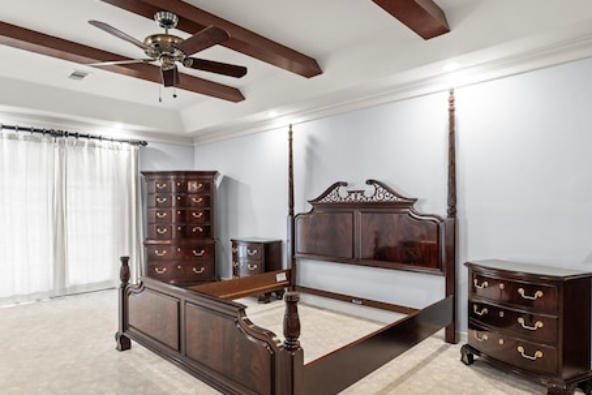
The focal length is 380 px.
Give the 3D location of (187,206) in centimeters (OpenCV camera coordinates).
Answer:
(-166, 14, 554)

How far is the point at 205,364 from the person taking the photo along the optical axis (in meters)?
2.40

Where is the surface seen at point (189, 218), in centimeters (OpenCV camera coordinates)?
(-163, 32, 555)

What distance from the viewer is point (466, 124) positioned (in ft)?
12.0

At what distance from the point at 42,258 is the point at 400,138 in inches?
189

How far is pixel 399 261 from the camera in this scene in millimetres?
3937

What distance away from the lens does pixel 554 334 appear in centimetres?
256

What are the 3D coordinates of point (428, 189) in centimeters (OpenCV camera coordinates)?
(130, -7, 388)

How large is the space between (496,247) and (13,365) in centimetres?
418

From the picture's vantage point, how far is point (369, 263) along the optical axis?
4.13 metres

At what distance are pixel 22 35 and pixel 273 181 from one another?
322cm

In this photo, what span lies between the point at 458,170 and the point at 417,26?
4.48 ft

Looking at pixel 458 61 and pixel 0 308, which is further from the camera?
pixel 0 308

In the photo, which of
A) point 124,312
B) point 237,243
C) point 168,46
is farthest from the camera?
point 237,243

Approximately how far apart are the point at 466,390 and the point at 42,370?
3.12 m

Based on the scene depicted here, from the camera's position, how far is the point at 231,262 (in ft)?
18.9

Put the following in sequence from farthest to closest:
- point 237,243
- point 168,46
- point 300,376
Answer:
point 237,243
point 168,46
point 300,376

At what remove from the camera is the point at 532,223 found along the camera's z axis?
3284 millimetres

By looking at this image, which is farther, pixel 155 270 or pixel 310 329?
pixel 155 270

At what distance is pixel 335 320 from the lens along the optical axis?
4.20m

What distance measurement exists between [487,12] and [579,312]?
2.24m

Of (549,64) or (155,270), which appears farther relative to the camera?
(155,270)

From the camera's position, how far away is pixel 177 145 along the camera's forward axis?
21.1 ft
